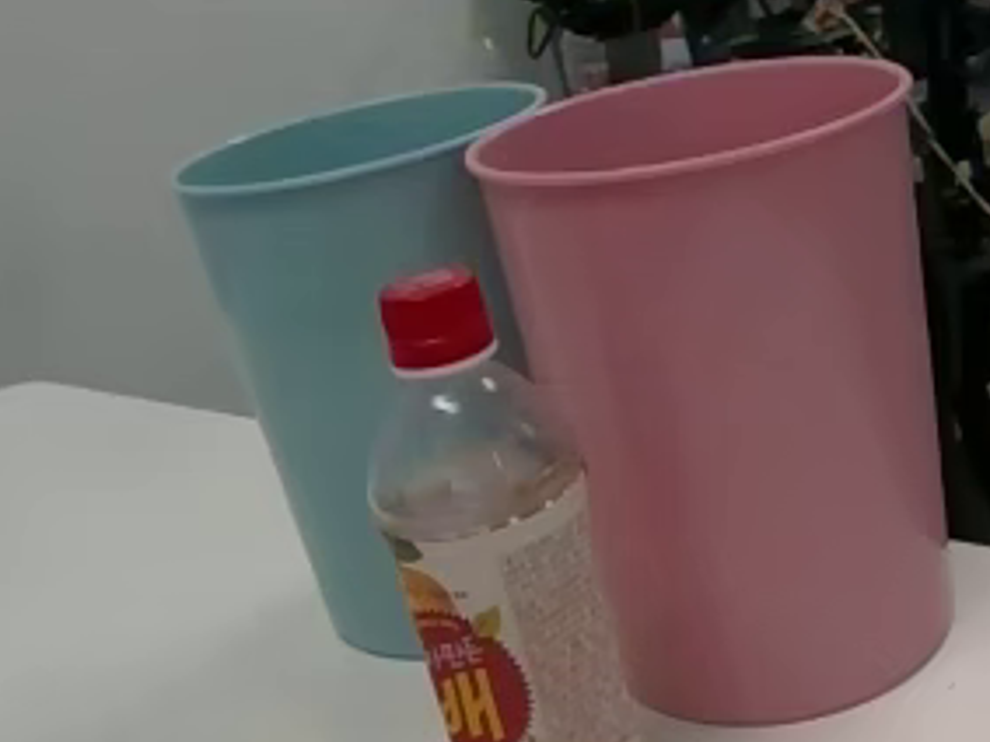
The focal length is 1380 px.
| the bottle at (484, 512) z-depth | 40.7 centimeters |
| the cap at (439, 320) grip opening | 3.0 centimeters |
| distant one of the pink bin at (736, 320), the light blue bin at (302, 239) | The light blue bin |
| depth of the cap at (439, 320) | 40.1 centimeters |
